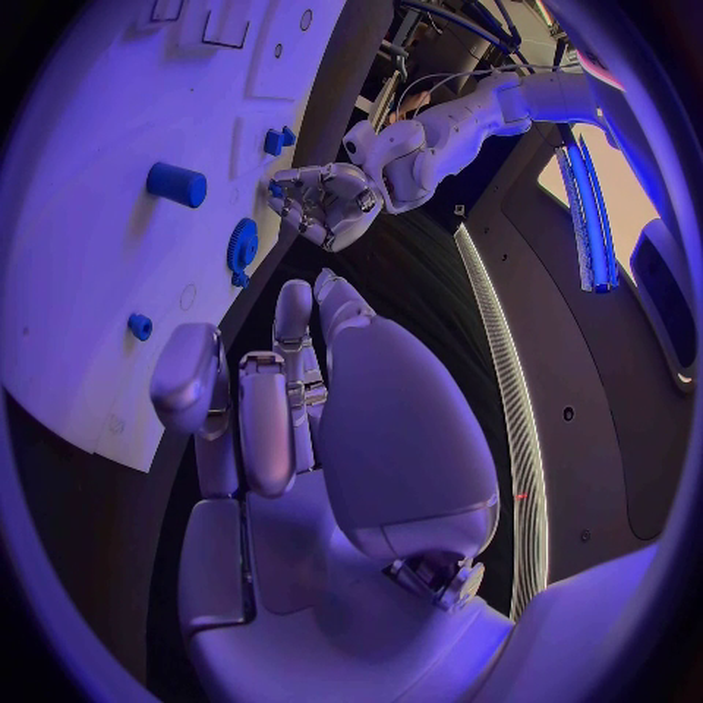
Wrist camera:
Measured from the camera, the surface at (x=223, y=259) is 8.3 inches away.
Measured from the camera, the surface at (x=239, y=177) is 6.5 inches away.
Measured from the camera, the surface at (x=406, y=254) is 52.2 inches away.
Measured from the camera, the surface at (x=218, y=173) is 5.2 inches away.
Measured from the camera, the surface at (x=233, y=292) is 10.8 inches away.
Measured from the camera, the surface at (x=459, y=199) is 77.3 inches away.
